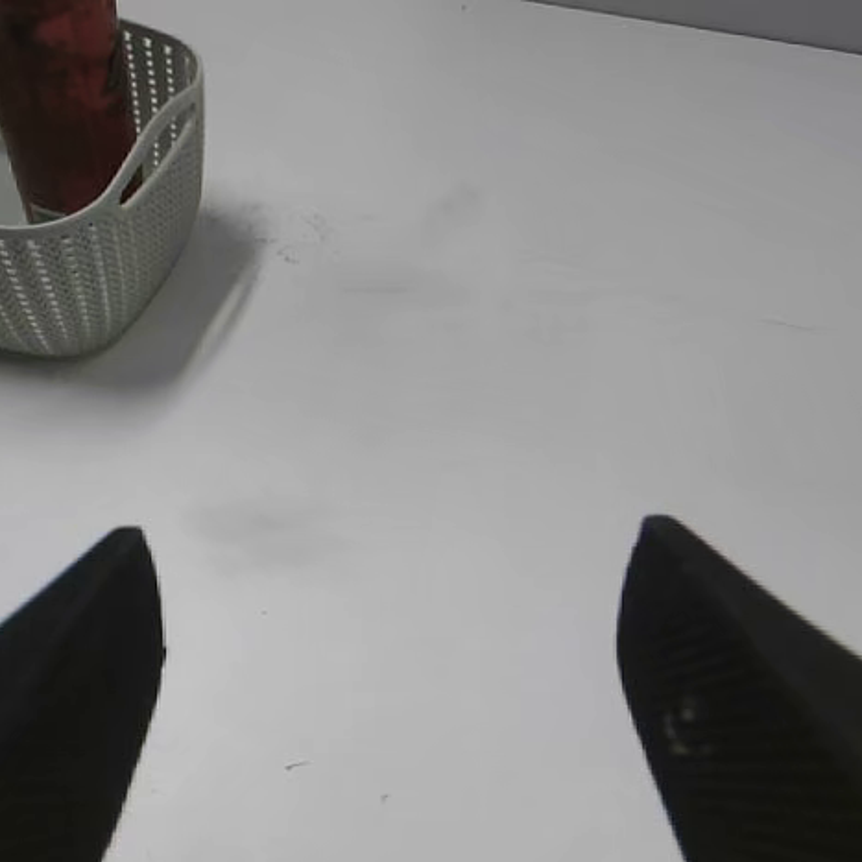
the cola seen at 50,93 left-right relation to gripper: left
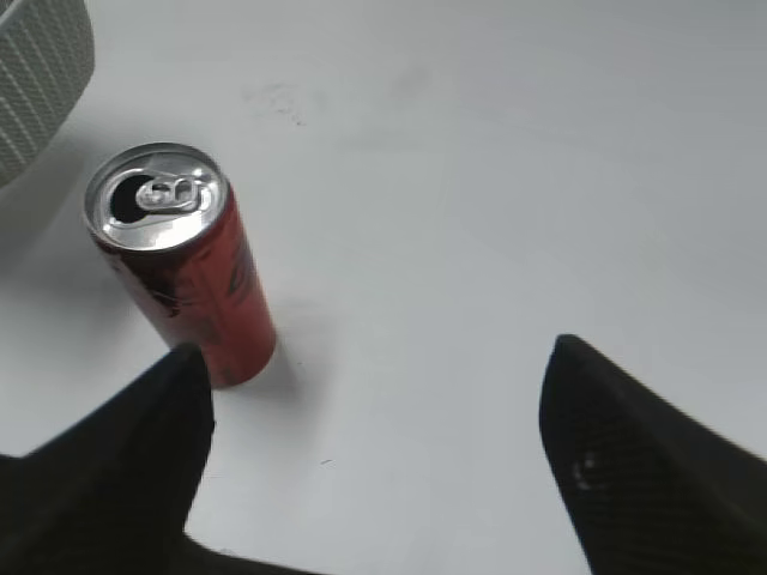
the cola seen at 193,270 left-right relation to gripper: left
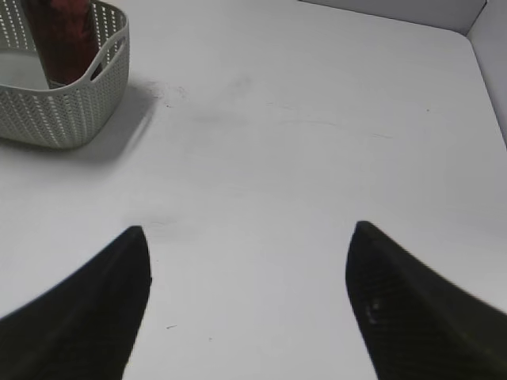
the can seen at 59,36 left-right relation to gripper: left
